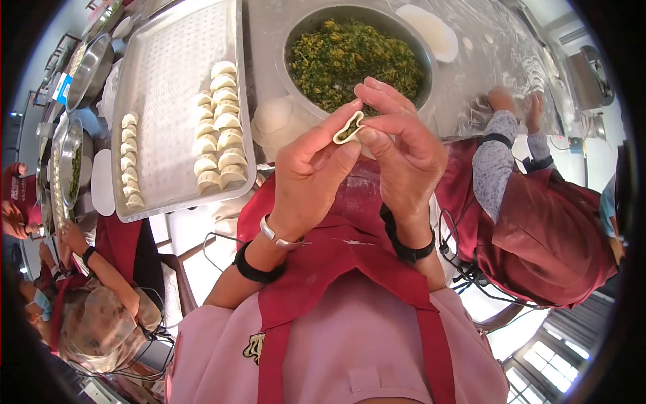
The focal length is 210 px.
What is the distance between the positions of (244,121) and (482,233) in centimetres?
52.5

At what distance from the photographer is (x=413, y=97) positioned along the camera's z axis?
32.1 centimetres

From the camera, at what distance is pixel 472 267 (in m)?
0.417

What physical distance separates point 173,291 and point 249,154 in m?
0.597

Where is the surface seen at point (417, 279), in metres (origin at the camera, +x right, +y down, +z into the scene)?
(0.127, 0.109, 0.224)

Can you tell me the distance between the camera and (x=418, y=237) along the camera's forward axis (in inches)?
8.50

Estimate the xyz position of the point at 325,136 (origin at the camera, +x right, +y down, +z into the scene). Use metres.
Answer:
(0.007, -0.049, 0.174)

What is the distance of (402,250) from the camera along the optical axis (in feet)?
0.829

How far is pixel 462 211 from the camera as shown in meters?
0.419

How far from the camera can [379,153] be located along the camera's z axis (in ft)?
0.583

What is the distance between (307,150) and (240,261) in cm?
15.7

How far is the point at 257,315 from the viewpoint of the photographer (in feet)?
0.651

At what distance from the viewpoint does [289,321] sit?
6.96 inches

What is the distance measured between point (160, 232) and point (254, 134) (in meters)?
1.140

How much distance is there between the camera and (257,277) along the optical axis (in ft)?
0.771

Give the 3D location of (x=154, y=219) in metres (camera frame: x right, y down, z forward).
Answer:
(-1.040, 0.166, 1.013)
